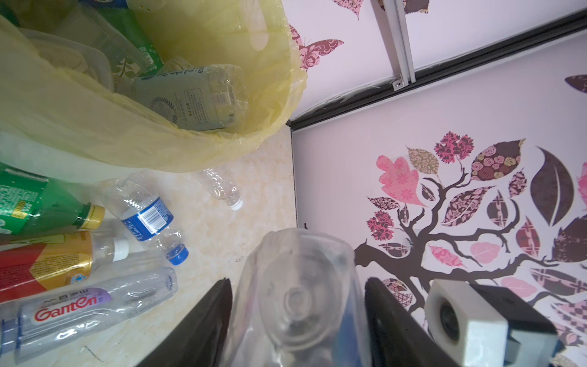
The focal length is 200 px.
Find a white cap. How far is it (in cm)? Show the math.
Pixel: (121, 242)
Endpoints: (120, 237), (120, 259)
Size in the image = 259 − 237 = 22 px
True size ≈ 3.0 cm
Distance = focal length × true size ÷ size in the image = 200 × 3.0 ÷ 22 = 27.3 cm
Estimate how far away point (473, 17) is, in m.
0.453
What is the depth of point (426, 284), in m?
0.557
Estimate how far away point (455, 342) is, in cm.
11.2
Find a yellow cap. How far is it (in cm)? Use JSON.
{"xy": [94, 218], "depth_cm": 26.6}
